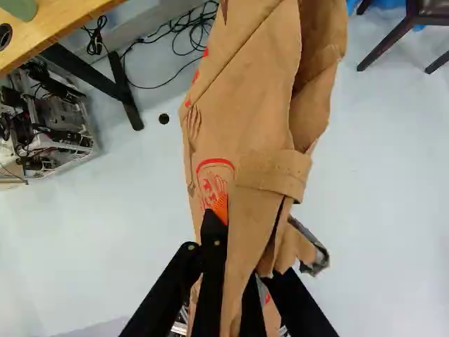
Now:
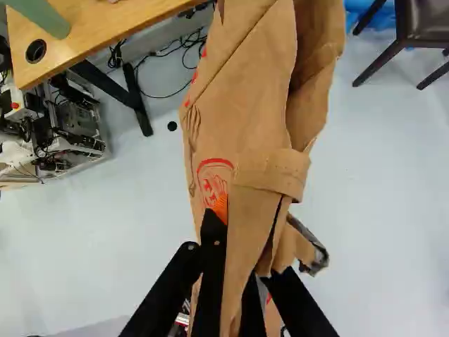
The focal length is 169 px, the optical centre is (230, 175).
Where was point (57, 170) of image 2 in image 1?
[44, 169]
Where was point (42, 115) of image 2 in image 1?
[21, 110]
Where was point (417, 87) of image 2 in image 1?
[426, 70]
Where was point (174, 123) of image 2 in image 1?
[166, 115]
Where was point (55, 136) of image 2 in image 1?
[35, 133]
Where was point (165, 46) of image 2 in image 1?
[154, 32]
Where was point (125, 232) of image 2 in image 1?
[119, 232]
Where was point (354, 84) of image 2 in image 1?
[358, 69]
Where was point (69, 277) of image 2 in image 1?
[64, 279]
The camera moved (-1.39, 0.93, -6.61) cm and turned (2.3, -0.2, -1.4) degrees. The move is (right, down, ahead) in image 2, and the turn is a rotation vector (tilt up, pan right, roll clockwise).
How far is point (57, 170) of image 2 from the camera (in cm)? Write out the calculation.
Same point in image 1: (44, 169)
Lens distortion: too large to triangulate
Estimated depth ≈ 114.6 cm
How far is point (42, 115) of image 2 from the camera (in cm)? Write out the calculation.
Same point in image 1: (21, 110)
Lens distortion: too large to triangulate
Estimated depth ≈ 86.4 cm
